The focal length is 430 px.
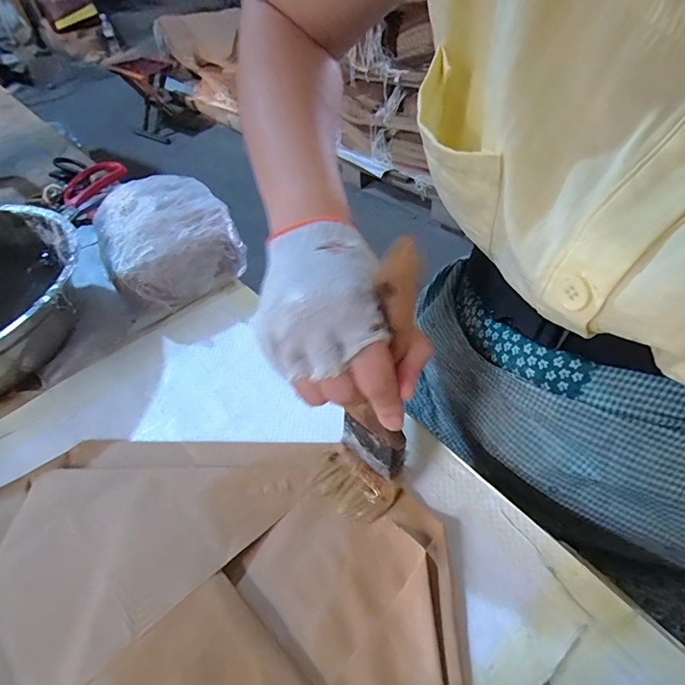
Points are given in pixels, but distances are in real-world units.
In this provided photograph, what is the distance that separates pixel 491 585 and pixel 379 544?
65 mm

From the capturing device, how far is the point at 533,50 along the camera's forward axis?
17.0cm

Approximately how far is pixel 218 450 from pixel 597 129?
0.282 metres

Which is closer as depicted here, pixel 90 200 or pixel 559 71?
pixel 559 71

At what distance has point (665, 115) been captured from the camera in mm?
160

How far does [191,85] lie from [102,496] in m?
2.678

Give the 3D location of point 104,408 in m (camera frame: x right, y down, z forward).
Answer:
(-0.183, 0.051, 0.331)

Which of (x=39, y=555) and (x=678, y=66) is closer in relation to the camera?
(x=678, y=66)

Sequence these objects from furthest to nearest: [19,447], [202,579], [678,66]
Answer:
1. [19,447]
2. [202,579]
3. [678,66]

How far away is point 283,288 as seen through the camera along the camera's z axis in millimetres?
217

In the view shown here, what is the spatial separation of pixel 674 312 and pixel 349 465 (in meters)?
0.196

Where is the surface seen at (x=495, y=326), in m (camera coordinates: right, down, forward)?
(0.105, -0.011, 0.296)

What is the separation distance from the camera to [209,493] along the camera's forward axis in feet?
0.913

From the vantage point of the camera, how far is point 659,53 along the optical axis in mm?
155

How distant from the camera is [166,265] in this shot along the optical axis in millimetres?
369

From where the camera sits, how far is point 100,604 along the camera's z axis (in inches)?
9.01

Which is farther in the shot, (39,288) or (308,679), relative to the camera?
(39,288)

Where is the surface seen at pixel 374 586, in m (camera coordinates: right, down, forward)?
(0.018, 0.136, 0.240)

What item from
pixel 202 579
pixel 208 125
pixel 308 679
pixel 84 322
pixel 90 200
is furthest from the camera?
pixel 208 125

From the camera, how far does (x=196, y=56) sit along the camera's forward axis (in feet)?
7.771

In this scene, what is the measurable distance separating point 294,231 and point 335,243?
0.028 metres

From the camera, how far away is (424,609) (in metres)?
0.229

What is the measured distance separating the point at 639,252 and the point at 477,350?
0.151 meters
